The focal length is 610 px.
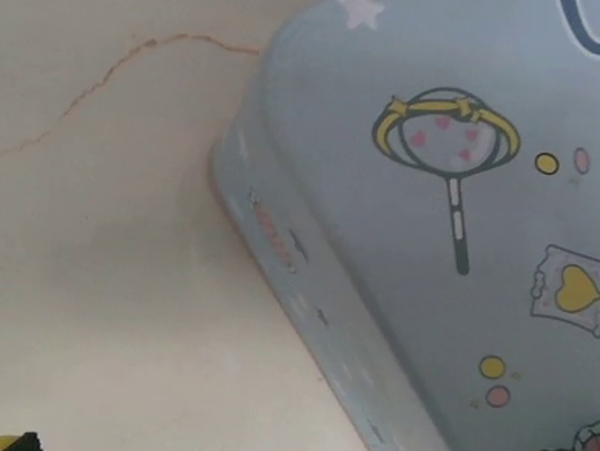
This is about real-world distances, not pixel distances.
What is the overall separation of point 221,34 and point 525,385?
109 millimetres

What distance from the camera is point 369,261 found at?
8.2cm

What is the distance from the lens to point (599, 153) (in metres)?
0.091

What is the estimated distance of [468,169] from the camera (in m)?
0.086

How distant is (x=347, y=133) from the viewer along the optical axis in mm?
82

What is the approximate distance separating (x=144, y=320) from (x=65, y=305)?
18mm

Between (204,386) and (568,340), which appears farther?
(204,386)

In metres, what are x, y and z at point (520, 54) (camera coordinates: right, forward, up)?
(0.033, 0.089, 0.025)

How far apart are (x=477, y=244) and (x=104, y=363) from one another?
0.093 m

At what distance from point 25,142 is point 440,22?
0.097 metres

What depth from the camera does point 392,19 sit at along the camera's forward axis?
0.085m

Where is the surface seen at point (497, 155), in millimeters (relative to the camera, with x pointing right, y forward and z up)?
(29, 87, 10)

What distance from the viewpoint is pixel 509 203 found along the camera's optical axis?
0.087 meters

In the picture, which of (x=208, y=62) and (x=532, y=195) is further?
(x=208, y=62)

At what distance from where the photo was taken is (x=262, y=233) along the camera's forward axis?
125 mm

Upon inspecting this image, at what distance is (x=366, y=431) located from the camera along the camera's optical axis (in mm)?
143

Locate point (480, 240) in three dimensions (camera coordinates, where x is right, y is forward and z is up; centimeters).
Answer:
(2.6, 8.5, -0.2)

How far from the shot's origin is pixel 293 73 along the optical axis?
82 millimetres
